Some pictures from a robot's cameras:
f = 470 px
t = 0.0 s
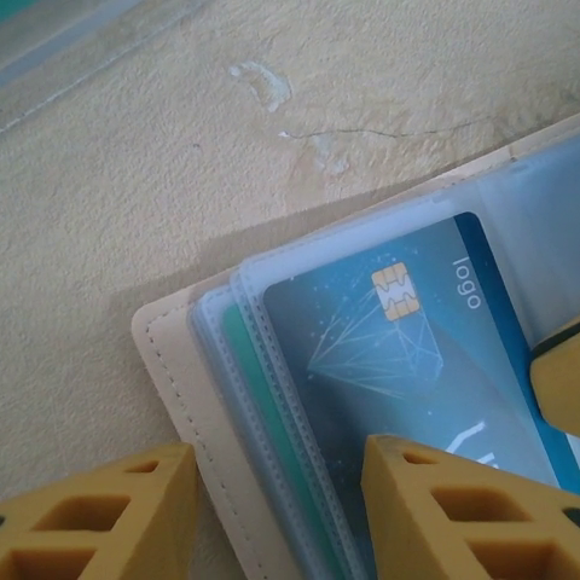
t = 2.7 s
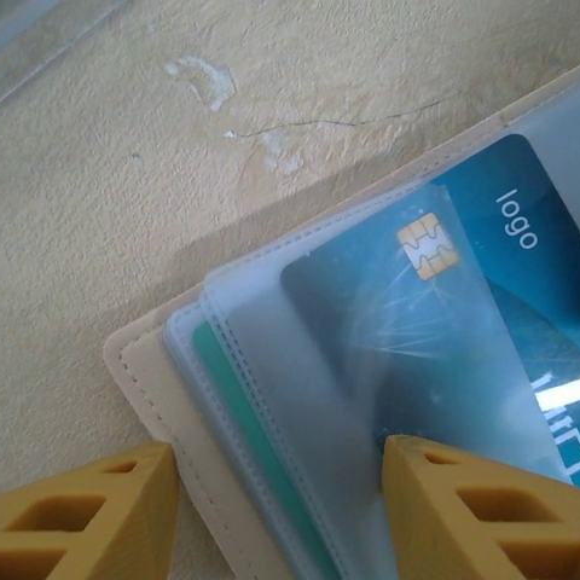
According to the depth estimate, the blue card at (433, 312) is 3.5 inches from the camera.
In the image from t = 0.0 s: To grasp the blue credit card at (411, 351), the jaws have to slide right.
